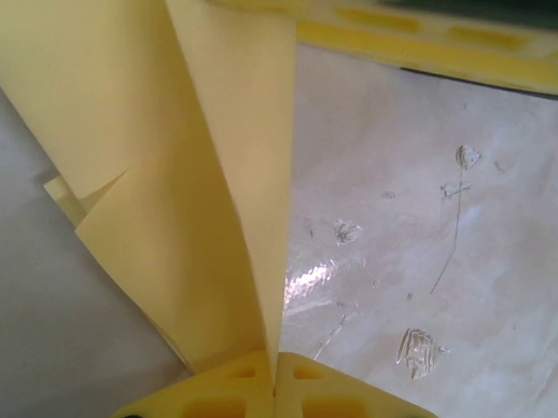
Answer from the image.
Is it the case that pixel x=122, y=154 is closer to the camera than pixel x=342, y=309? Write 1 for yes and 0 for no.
1
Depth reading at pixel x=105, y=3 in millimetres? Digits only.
68
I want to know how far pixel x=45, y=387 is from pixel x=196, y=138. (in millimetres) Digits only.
53
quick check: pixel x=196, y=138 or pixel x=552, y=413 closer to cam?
pixel x=196, y=138
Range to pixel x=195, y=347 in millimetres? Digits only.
83
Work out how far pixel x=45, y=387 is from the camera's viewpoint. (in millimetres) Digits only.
75
